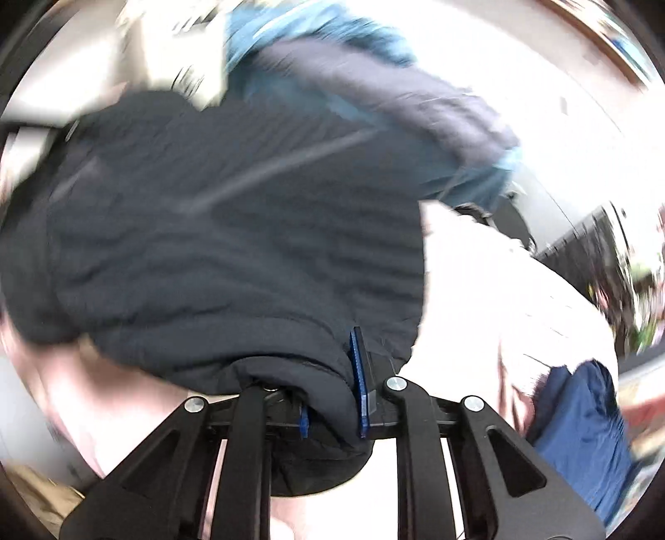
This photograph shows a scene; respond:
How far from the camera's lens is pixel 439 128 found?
2.168 ft

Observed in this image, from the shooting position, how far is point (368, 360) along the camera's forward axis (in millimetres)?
92

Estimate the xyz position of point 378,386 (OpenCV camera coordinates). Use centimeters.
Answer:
(1.6, 3.9, 8.0)

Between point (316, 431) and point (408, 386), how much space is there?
3.6cm

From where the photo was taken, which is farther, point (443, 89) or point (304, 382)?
point (443, 89)

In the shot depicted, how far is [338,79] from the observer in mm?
792

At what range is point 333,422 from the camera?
0.241 ft

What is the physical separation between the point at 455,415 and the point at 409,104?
2.904ft

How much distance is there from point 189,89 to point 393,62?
0.90m

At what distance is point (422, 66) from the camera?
88.7cm

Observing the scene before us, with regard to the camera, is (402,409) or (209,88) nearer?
(402,409)

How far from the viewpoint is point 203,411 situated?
0.205 ft

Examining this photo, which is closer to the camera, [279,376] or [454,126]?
[279,376]

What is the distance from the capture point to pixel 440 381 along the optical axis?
0.33m

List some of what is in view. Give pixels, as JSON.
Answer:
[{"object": "white table", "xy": [489, 303]}]

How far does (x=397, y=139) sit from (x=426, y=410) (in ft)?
3.03

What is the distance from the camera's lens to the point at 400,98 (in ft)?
2.27

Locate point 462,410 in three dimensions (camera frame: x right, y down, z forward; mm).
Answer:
(40, 42, 63)
